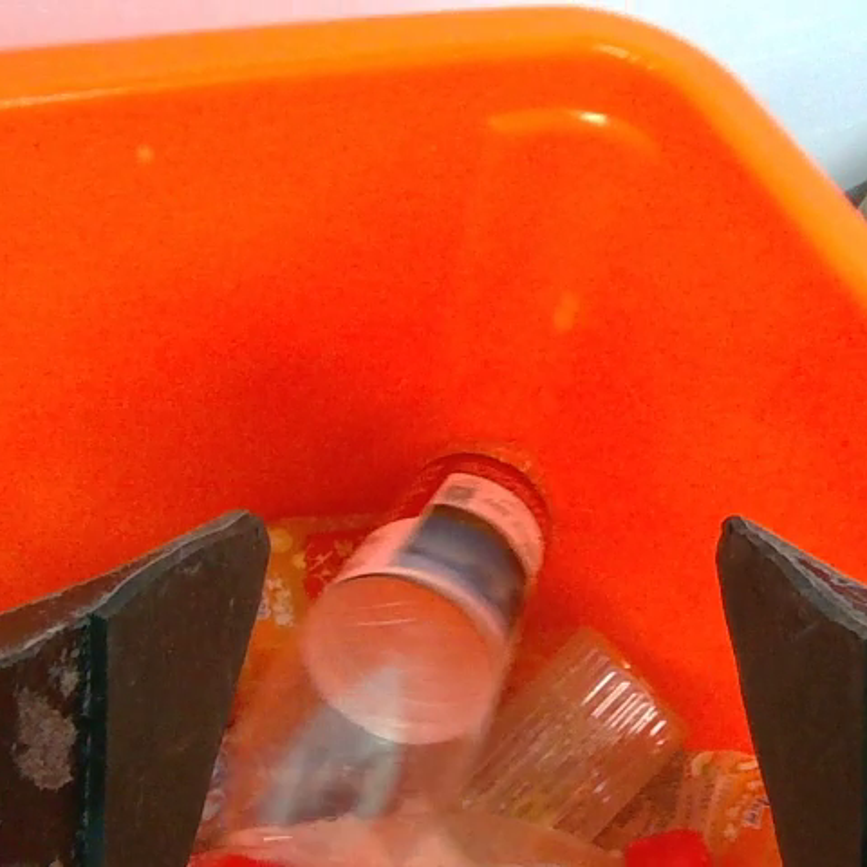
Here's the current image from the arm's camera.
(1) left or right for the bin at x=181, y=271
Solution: left
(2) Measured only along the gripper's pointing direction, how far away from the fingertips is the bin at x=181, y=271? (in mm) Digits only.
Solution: 81
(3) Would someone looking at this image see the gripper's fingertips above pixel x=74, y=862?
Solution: yes
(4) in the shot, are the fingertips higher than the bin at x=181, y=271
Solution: no
